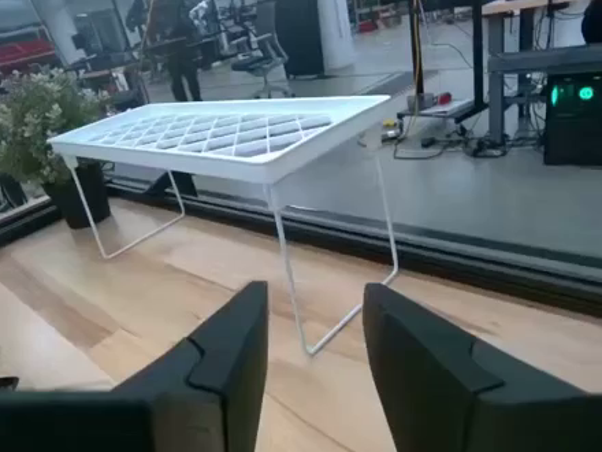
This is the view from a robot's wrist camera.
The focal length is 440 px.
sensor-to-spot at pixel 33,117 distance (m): 0.5
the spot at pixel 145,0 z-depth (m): 2.9
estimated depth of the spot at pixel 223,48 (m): 3.3
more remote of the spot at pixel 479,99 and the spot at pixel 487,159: spot at pixel 479,99
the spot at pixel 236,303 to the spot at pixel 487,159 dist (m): 2.9
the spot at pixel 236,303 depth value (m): 0.1
